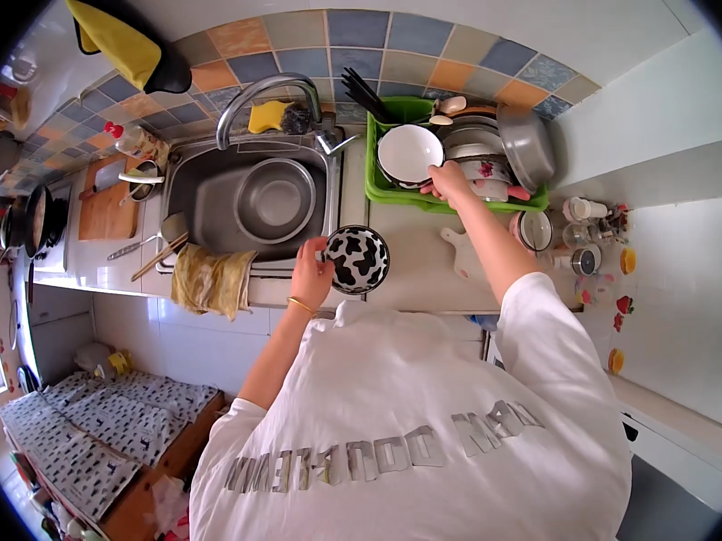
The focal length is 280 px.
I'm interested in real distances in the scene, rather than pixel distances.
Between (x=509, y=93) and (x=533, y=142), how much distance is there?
132 mm

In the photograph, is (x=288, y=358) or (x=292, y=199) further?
(x=292, y=199)

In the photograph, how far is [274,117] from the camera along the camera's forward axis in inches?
21.25

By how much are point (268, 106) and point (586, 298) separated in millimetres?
960

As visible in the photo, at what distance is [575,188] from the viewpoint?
0.547 metres

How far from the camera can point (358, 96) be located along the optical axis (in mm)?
431

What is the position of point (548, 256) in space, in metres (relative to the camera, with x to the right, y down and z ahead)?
(0.556, -0.046, 0.692)

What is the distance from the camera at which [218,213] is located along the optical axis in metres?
0.841

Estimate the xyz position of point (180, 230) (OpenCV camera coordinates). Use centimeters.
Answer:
(-51.5, -11.6, 66.9)

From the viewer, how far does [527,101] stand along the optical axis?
0.445 metres

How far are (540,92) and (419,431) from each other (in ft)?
2.111

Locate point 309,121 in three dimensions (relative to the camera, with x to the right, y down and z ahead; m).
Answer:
(-0.113, -0.322, 0.531)

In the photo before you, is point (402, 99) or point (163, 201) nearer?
point (402, 99)

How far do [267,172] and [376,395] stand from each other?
2.584ft

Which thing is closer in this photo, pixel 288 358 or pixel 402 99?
pixel 288 358

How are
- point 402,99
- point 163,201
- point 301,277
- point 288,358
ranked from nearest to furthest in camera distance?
point 288,358
point 301,277
point 402,99
point 163,201

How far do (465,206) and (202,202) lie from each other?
816 mm

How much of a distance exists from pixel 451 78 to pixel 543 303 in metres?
0.454

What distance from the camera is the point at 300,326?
424 mm

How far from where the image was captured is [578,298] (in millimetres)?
629

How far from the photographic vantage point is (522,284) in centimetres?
33.1

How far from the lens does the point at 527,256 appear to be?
360 mm

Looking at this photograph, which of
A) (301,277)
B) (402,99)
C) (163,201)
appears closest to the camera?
(301,277)
